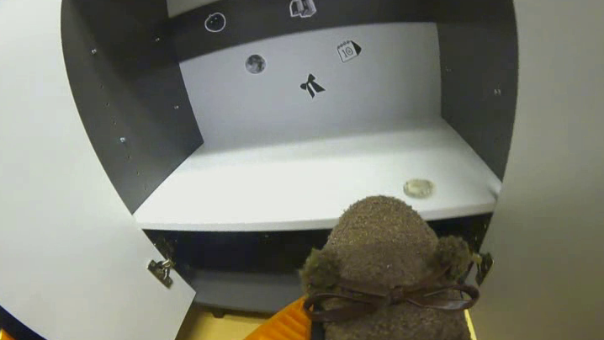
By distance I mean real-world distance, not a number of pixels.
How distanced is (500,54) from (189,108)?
0.549 metres

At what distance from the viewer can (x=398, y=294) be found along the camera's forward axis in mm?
100

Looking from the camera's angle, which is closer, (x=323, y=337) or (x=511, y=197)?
(x=323, y=337)

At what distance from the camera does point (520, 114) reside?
0.567 feet

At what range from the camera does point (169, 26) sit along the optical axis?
42.9cm

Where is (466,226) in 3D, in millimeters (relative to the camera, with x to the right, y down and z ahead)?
(227, 90, 318)

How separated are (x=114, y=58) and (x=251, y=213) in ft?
1.100

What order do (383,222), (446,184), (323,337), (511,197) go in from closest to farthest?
(323,337) → (383,222) → (511,197) → (446,184)

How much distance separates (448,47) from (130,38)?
51.4 centimetres

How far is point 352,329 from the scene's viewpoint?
9.2 centimetres

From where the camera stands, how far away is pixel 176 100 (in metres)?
0.478

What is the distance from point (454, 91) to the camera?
0.359 m

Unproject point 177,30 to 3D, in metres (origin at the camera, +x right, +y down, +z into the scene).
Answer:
(-0.259, -0.317, 0.436)

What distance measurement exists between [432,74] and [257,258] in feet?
1.673

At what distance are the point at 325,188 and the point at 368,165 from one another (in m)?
0.070

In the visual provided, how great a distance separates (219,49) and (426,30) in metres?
0.383

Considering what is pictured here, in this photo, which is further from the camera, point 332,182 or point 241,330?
point 241,330

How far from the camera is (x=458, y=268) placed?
0.107m

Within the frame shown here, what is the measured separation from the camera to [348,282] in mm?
117

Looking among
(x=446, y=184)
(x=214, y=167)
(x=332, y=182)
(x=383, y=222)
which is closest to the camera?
(x=383, y=222)

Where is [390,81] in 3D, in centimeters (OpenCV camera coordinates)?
(15.9, -18.6, 45.1)

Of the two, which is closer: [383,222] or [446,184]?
[383,222]

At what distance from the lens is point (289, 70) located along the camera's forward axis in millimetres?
469
